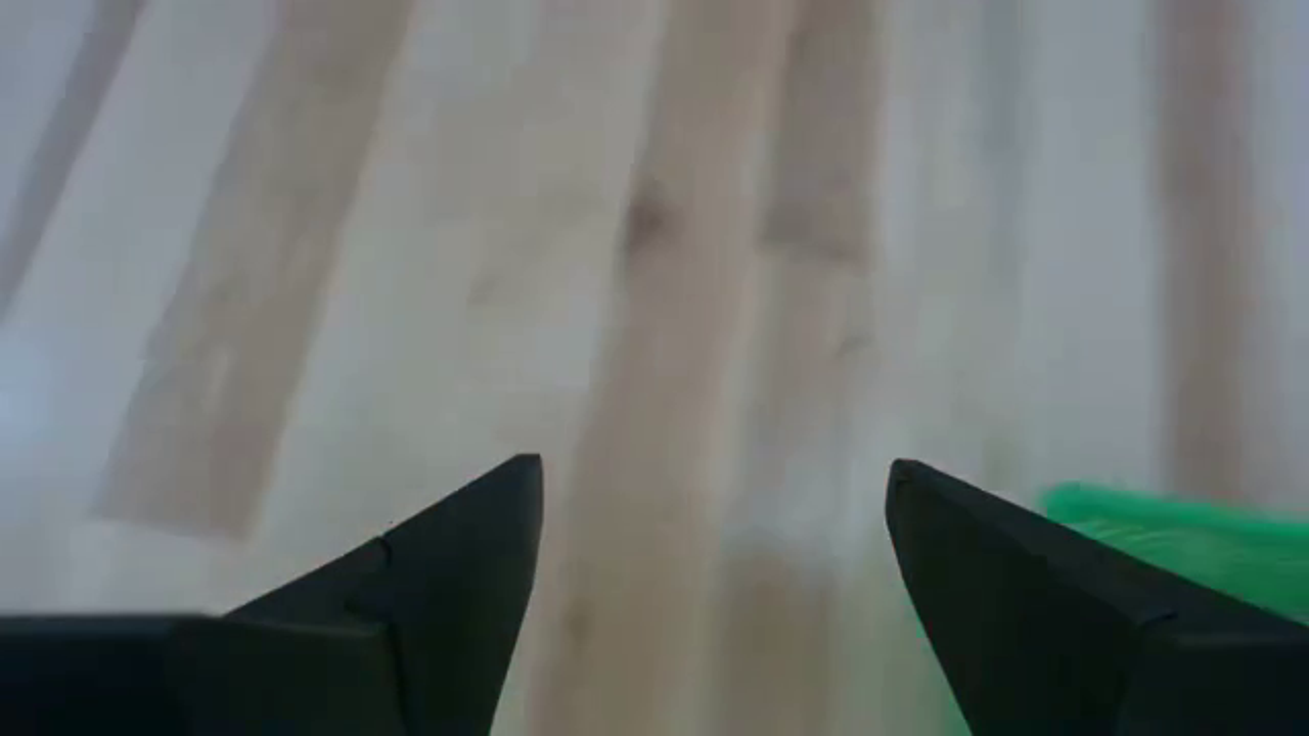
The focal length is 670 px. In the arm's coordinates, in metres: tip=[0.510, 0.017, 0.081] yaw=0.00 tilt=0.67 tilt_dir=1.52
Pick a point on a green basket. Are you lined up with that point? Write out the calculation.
Green basket: pixel (1238, 550)
Spot straight below the gripper: (679, 529)
Gap right in the image: about 0.120 m
Gap up in the image: about -0.009 m
Image right, in the arm's axes = (cos(yaw), sin(yaw)) = (cos(0.00), sin(0.00)) = (1.000, 0.000)
Image up, in the arm's axes = (-sin(yaw), cos(yaw)) = (0.000, 1.000)
Move = gap right * image right + gap up * image up = 0.120 * (1.000, 0.000) + (-0.009) * (0.000, 1.000) = (0.120, -0.009) m
New position = tip + move = (0.510, 0.017) + (0.120, -0.009) = (0.630, 0.008) m
Length of the move = sqrt(0.120^2 + (-0.009)^2) = 0.120 m
Lined up (within 0.02 m)? 0.120 >= 0.02, so no
